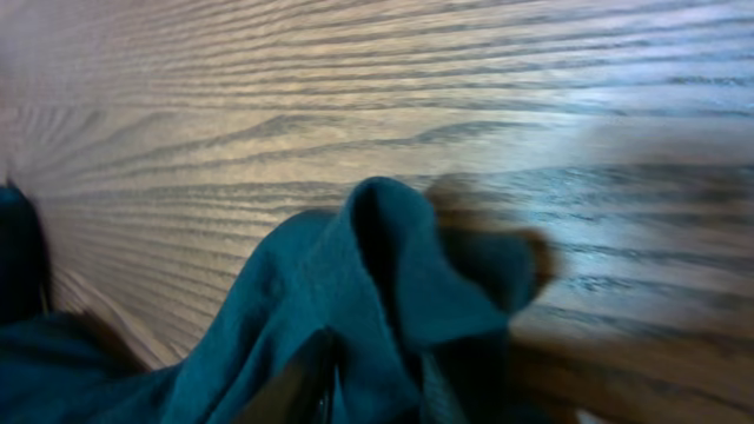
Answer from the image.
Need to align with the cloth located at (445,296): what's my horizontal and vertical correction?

1.9 centimetres to the right and 0.9 centimetres up

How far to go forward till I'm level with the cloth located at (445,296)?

around 1.1 centimetres

